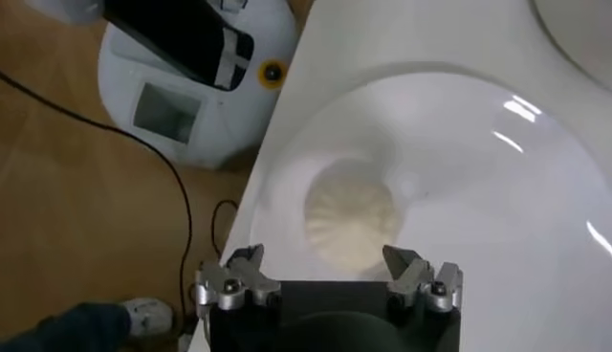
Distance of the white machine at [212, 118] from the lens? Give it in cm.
about 83.5 centimetres

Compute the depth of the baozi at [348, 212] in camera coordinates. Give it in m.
about 0.241 metres

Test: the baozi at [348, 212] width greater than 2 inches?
yes

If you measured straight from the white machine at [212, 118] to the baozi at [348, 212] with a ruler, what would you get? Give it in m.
about 0.685 metres

